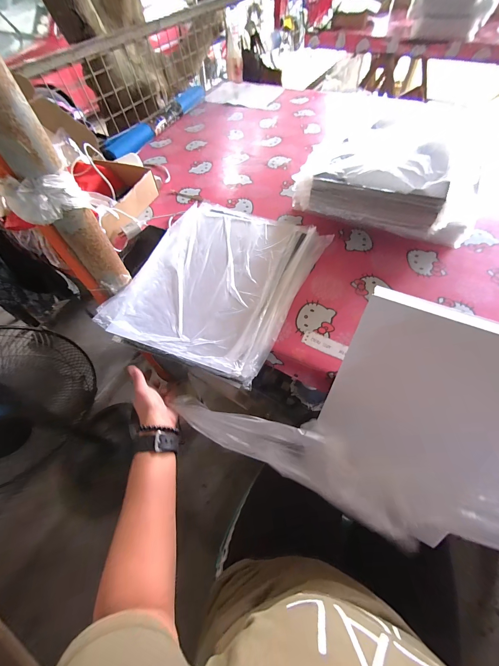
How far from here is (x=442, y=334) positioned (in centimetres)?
33.4

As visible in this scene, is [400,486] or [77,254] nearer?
[400,486]

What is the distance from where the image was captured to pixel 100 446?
129.0 cm

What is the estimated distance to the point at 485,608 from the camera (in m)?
0.878

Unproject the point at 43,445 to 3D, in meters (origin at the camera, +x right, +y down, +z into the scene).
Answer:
(-0.871, 0.474, 1.115)

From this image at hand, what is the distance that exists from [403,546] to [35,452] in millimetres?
1346

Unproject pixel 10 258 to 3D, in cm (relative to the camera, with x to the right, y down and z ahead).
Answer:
(-71.3, -22.2, 78.8)

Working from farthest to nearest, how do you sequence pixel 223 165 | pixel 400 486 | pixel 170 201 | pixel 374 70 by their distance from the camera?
pixel 374 70 → pixel 223 165 → pixel 170 201 → pixel 400 486

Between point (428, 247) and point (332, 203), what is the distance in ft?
0.801

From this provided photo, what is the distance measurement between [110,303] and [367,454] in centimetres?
50.0

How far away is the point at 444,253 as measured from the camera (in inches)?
23.02

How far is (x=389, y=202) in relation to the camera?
1.705 ft

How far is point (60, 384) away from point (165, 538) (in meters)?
1.090

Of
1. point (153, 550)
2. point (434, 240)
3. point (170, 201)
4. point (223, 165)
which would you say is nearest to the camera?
point (153, 550)

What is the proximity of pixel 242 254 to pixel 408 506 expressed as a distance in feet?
1.664

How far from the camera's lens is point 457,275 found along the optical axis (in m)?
0.553

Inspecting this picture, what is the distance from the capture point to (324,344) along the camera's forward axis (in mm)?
489

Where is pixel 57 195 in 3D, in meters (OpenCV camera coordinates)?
(-0.254, -0.182, 0.348)

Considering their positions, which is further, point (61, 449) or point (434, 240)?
point (61, 449)

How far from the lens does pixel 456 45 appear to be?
1.385m

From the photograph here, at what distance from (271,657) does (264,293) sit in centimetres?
43.8

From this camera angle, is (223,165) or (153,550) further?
(223,165)

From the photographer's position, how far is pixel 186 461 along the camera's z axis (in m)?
1.155
